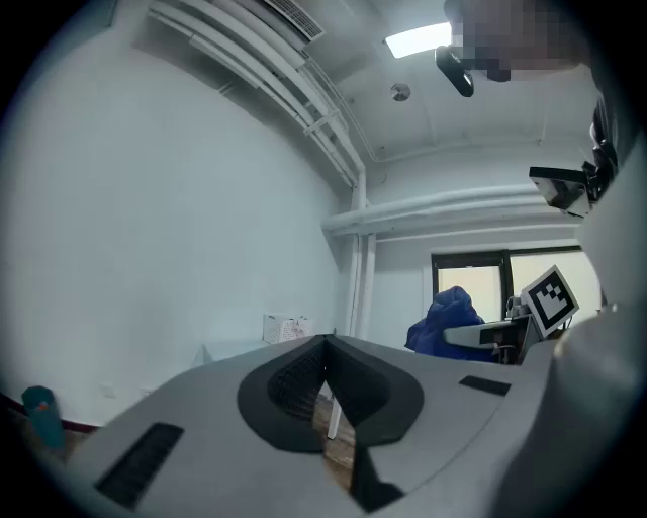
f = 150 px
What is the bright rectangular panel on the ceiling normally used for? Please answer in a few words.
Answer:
Lighting the room.
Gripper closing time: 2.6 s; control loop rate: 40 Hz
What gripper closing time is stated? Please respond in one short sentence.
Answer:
The stated gripper closing time is 2.6 s.
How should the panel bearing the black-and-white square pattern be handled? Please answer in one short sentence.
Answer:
It should be held by its edges so that the printed pattern is not smudged, bent or scratched.
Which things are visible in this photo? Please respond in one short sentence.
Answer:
The view includes pale walls, overhead pipes, a ceiling light, windows, a blue covering, a black-and-white square marker, a white perforated basket and part of a grey device.
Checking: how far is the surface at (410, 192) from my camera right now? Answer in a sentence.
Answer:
The surface at (410, 192) lies at roughly 1.65 meters from the camera.
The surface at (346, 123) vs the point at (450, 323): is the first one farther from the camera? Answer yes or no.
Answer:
Yes.
